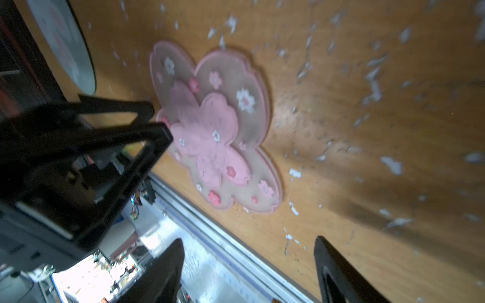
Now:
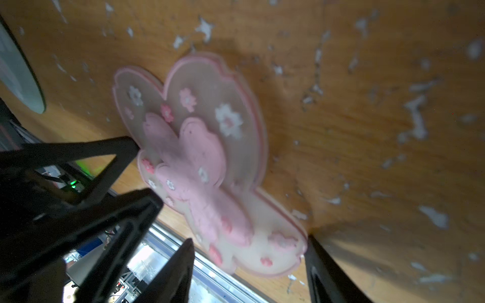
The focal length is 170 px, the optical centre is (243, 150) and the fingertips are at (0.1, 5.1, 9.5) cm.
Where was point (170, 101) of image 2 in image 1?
[199, 78]
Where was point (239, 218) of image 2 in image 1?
[242, 166]
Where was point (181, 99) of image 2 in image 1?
[210, 78]
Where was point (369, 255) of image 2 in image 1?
[349, 206]
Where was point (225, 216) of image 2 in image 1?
[231, 165]
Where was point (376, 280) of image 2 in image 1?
[355, 230]
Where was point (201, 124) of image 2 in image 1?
[222, 98]
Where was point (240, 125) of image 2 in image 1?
[254, 104]
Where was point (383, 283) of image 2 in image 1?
[360, 232]
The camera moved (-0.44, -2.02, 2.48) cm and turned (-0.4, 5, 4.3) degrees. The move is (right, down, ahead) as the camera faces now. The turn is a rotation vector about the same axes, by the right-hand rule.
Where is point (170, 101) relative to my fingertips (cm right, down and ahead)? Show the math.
Same point in image 1: (199, 78)
Lens distortion: small, but non-square pixels can throw off triangulation
Depth by eye ≈ 9.3 cm
Right of the camera ≈ -4.0 cm
Down from the camera ≈ -2.5 cm
From the fingertips = (right, down, depth) - fingertips = (-4.0, -2.5, 9.3) - (0.1, 5.1, 9.5) = (-4.1, -7.6, -0.2) cm
Between the fingers? no
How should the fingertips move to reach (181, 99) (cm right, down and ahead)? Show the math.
Same point in image 1: (210, 78)
Lens distortion: small, but non-square pixels can throw off triangulation
Depth by eye ≈ 8.8 cm
Right of the camera = (x - centre x) · depth / focal length = (181 - 243) · 8.8 / 170 = -3.2 cm
Down from the camera = (y - centre y) · depth / focal length = (99 - 150) · 8.8 / 170 = -2.6 cm
From the fingertips = (right, down, depth) - fingertips = (-3.2, -2.6, 8.8) - (0.1, 5.1, 9.5) = (-3.3, -7.7, -0.7) cm
Between the fingers? no
